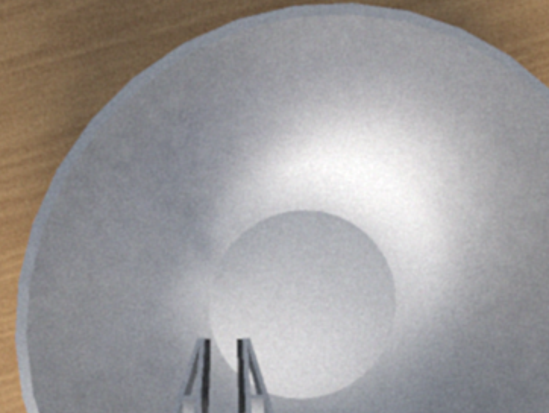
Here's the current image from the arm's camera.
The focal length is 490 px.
In camera coordinates, the bowl at (x=358, y=296) has a depth of 199 mm.
In camera coordinates, point (x=469, y=328) has a depth of 194 mm.
In camera coordinates, point (x=340, y=237) has a depth of 199 mm.
In camera coordinates, point (x=25, y=18) has a depth of 187 mm.
In camera coordinates, point (x=11, y=284) has a depth of 181 mm.
In camera coordinates, point (x=505, y=372) has a depth of 184 mm.
Point (x=264, y=195) lies at roughly 193 mm from the camera.
